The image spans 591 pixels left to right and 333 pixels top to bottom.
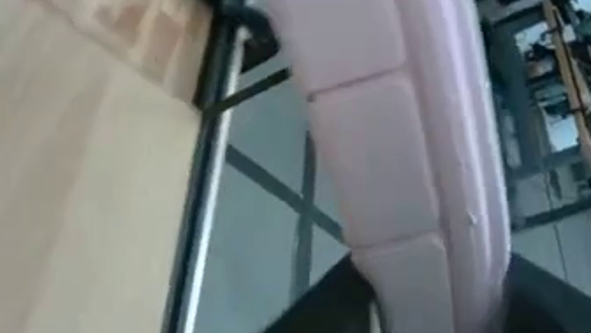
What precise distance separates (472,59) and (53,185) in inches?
11.25

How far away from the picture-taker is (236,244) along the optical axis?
5.896 feet

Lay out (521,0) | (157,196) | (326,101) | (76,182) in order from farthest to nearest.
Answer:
(521,0) → (157,196) → (76,182) → (326,101)

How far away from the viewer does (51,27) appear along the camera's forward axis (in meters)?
0.358

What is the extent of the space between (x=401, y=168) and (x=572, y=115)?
128.99 inches

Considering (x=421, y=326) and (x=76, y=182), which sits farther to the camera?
(x=76, y=182)

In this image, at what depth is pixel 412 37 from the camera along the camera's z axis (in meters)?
0.074

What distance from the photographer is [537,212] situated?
3.704 meters

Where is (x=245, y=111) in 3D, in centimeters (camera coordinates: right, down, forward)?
(-16.4, -18.9, 206.1)

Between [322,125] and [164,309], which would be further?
[164,309]

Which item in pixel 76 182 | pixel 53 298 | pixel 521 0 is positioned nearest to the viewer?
pixel 53 298

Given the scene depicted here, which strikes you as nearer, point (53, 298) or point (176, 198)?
point (53, 298)

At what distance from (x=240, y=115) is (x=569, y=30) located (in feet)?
7.908

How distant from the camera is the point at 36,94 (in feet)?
1.092

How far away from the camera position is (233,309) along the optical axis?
1.694m

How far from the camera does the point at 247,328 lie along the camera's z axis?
171.0 centimetres

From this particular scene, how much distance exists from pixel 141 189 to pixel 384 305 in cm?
29.5

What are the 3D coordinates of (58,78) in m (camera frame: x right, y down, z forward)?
(-0.130, -0.049, 0.349)

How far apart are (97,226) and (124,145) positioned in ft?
0.188

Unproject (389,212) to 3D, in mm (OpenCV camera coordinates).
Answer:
(14, 7, 83)

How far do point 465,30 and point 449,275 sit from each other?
3.6 cm

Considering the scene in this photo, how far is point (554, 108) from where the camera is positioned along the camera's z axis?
330.8 centimetres

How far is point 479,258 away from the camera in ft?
0.274
